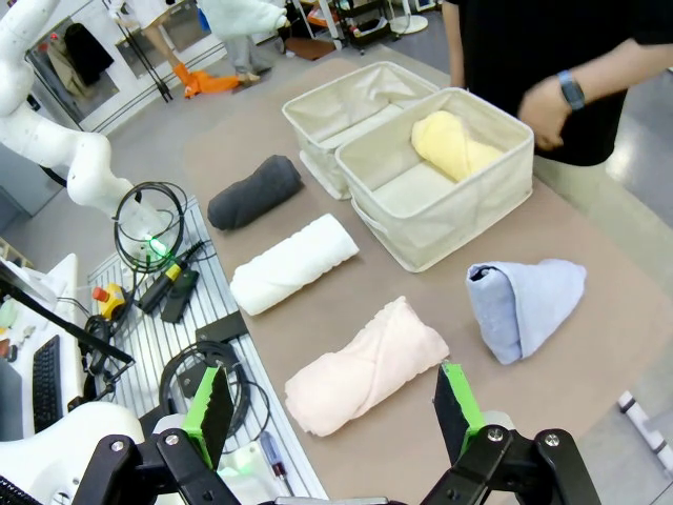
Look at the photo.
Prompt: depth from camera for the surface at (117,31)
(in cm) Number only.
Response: 304.2

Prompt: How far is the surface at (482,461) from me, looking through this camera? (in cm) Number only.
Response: 8.3

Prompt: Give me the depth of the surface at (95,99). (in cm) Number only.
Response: 340.9

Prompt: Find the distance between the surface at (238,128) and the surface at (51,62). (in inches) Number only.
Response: 145.6

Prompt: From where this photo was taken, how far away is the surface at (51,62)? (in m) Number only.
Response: 2.817

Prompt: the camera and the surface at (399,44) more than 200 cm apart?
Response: yep

